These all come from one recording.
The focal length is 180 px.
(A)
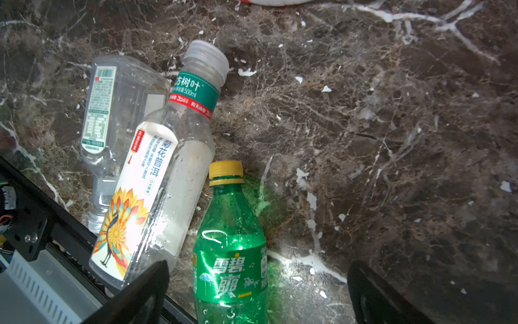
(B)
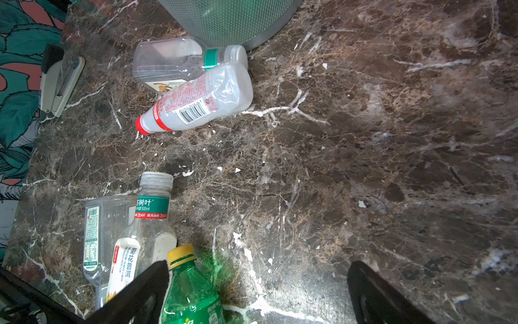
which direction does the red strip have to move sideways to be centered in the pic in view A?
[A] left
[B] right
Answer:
B
